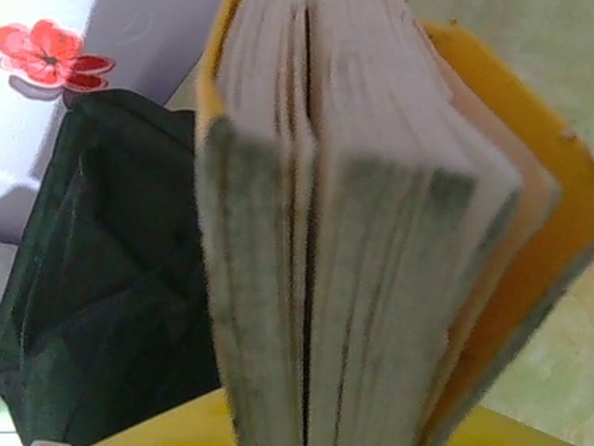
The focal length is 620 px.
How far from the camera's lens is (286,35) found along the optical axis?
0.193 feet

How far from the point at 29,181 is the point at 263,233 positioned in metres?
0.694

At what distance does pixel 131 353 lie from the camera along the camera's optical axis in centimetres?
41.0

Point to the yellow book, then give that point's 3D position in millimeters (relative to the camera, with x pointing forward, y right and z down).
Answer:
(337, 195), at (46, 3, -2)

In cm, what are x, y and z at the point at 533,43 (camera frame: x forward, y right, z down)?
(33.8, 13.4, -10.1)

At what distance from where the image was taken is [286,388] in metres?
0.052

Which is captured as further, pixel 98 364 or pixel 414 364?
pixel 98 364

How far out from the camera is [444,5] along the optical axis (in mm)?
389

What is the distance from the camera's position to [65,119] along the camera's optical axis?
1.653 ft

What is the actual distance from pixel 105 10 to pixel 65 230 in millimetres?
219

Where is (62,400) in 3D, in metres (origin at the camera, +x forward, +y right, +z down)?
(0.431, -0.159, 0.119)

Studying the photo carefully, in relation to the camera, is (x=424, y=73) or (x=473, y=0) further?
(x=473, y=0)

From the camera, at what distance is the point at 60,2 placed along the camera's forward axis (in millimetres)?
535

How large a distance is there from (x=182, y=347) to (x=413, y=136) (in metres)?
0.385

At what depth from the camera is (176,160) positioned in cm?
43.0

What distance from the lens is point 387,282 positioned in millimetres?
49

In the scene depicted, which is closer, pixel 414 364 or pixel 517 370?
pixel 414 364
